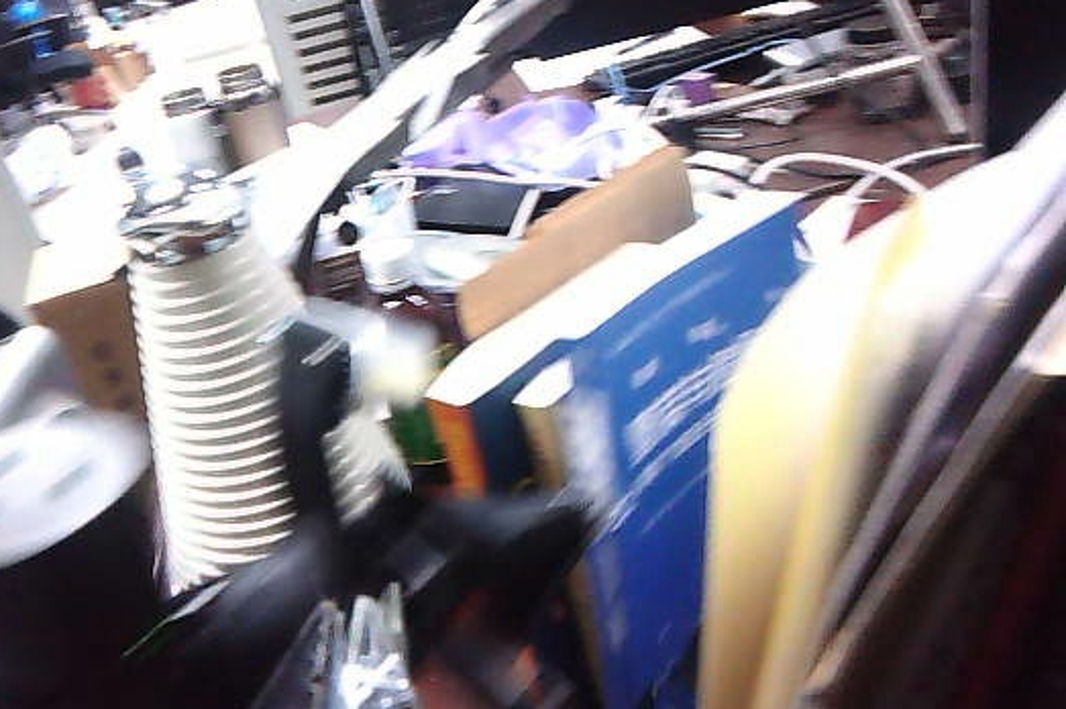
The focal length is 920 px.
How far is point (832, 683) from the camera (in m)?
0.227
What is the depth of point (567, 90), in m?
1.159
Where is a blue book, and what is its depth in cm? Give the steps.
Position in the image: (651, 369)
Edge pixels: (603, 680), (705, 218)
Apparent span = √((705 - 603)² + (680 - 218)²) = 473 px
Real span ≈ 19.1 cm
Distance from the camera = focal length × real span / apparent span = 920 × 19.1 / 473 = 37.2 cm
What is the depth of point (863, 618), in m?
0.218
